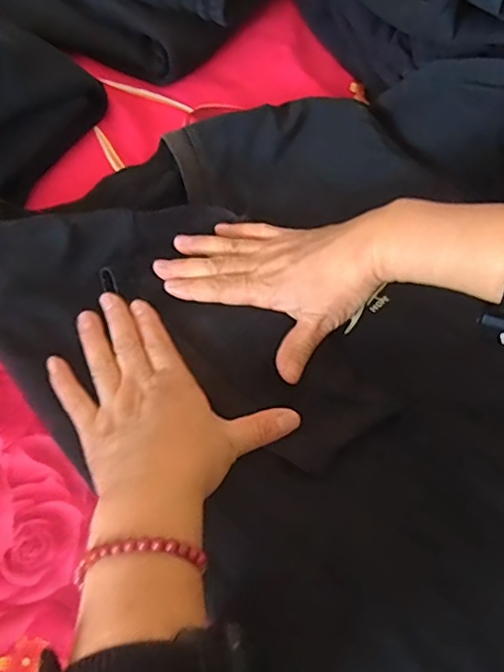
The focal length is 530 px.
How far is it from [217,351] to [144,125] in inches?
9.78

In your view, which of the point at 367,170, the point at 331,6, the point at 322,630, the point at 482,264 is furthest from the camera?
the point at 331,6

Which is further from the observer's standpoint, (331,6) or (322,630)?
(331,6)

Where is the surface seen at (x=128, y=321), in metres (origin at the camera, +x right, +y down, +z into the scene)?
(-0.086, -0.010, 0.381)

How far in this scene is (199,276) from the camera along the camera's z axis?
39.8cm

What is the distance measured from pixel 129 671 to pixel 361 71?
54.2 cm

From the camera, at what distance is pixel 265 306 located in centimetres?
38.6

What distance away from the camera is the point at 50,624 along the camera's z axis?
30.0 cm

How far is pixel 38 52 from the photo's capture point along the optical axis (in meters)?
0.46

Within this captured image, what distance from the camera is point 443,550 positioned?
0.31 m

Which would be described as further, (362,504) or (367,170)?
(367,170)

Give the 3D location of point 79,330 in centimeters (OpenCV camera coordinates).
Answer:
(-12.1, -0.4, 38.1)

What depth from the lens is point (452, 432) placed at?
0.36m

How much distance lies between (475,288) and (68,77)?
0.38 metres

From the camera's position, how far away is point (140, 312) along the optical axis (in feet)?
1.26

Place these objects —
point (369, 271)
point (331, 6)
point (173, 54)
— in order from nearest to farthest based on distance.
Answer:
1. point (369, 271)
2. point (173, 54)
3. point (331, 6)

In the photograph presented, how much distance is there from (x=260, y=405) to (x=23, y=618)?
0.596 ft

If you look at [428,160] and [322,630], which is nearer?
[322,630]

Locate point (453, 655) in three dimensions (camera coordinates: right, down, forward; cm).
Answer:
(10.9, 17.2, 28.0)

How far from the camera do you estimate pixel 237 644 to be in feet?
0.86

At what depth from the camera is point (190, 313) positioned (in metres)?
0.39

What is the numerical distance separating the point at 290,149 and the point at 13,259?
0.24 m

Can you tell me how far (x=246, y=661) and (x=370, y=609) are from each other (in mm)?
77
